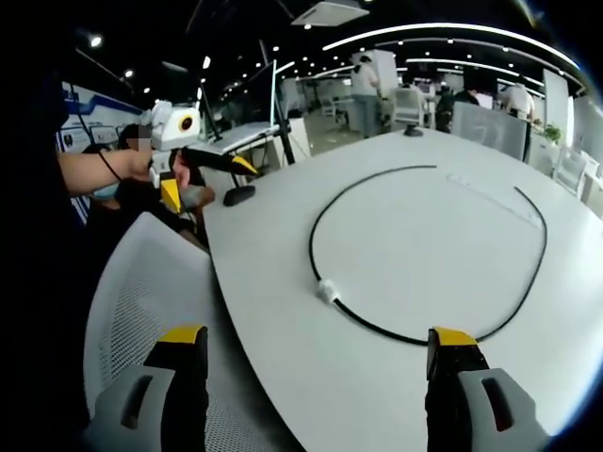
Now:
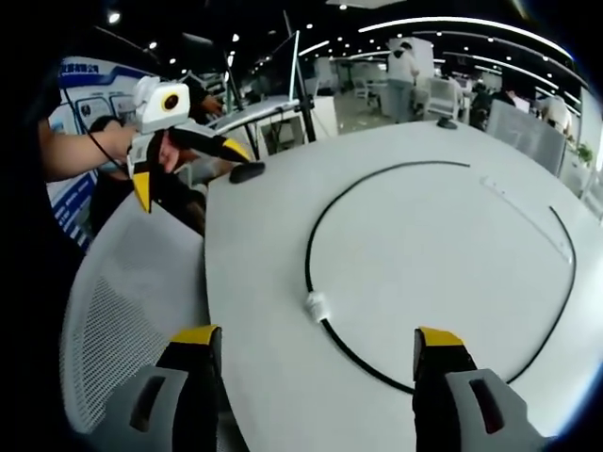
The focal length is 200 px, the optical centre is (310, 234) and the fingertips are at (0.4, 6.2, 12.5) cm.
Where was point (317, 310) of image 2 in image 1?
[328, 294]
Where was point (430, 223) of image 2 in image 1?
[408, 217]
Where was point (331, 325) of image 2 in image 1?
[342, 303]
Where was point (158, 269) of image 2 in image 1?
[174, 283]
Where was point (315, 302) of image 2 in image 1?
[325, 287]
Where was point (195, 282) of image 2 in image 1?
[209, 292]
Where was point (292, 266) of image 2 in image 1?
[299, 263]
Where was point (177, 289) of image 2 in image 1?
[194, 299]
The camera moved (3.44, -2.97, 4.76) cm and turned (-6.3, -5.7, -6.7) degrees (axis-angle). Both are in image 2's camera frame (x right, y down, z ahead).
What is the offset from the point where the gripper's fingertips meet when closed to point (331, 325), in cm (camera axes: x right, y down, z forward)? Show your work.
Same point in image 1: (342, 303)
Lens distortion: too large to triangulate
Estimated depth ~ 19.3 cm
Right of the camera ~ 2.2 cm
Down from the camera ~ 9.6 cm
Offset = (right, down, depth) - fingertips = (2.2, 9.6, 19.3) - (0.4, 6.2, 12.5) = (1.8, 3.4, 6.8) cm
Between the fingers? no
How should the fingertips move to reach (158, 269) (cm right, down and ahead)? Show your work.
Same point in image 1: (174, 283)
Lens distortion: too large to triangulate
Estimated depth ~ 22.8 cm
Right of the camera ~ -22.3 cm
Down from the camera ~ 5.2 cm
Offset = (right, down, depth) - fingertips = (-22.3, 5.2, 22.8) - (0.4, 6.2, 12.5) = (-22.7, -1.0, 10.3) cm
Between the fingers? no
